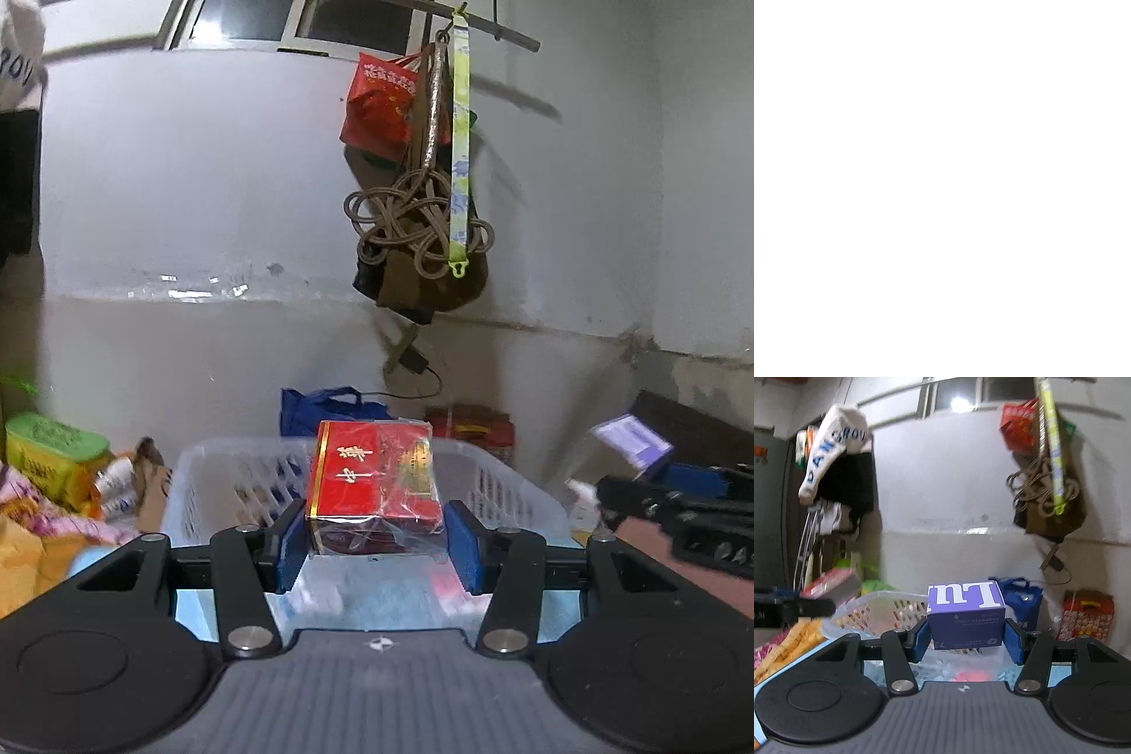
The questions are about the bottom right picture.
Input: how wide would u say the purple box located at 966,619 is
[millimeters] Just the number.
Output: 47
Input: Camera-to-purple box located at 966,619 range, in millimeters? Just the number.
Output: 127
